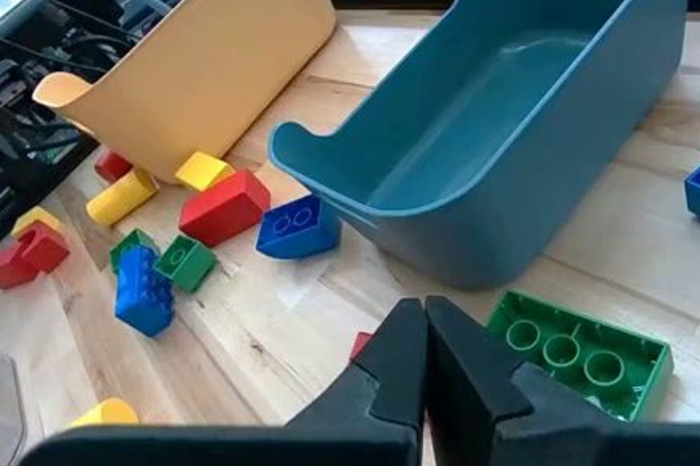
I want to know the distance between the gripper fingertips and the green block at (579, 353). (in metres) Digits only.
0.105

